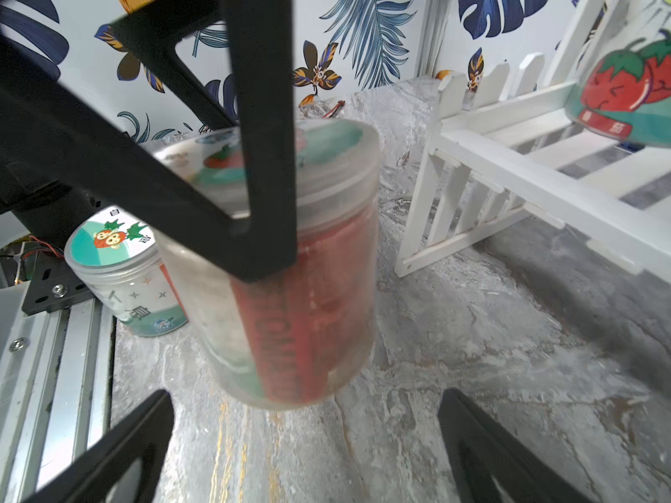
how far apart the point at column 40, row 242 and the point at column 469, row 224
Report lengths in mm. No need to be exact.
460 mm.
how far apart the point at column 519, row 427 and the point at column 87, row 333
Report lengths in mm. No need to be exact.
355 mm.
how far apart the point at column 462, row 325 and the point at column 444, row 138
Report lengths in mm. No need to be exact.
153 mm.
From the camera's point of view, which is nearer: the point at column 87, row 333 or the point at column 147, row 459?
The point at column 147, row 459.
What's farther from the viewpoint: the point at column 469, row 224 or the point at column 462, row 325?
The point at column 469, row 224.
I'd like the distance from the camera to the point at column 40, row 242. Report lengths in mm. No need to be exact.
277 mm.
